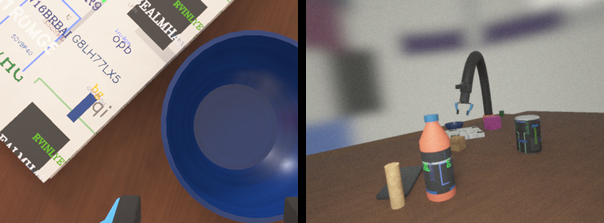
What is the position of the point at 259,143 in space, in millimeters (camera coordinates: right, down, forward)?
(78, 22, 233)

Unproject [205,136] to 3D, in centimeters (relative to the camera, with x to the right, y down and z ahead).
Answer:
(3.9, 1.7, 23.0)

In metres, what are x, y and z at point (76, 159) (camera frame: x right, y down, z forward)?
(-0.050, 0.033, 0.228)

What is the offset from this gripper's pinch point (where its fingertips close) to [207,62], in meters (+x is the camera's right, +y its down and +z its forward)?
(0.010, -0.075, 0.067)

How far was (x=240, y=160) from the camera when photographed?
9.08 inches

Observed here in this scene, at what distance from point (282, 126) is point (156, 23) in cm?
11.3

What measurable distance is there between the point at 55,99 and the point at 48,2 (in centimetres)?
6.3

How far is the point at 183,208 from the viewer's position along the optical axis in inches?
9.05

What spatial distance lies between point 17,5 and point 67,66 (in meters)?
0.051

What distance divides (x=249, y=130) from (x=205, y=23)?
81mm

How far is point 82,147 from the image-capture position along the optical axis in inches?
8.96

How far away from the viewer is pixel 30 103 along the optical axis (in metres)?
0.209

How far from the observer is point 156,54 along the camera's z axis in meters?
0.217

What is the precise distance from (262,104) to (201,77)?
0.051 metres

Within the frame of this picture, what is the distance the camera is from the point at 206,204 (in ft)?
0.619

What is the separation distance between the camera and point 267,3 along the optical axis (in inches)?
9.63

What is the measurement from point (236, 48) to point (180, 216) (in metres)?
0.119

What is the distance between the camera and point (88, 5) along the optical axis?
0.710ft
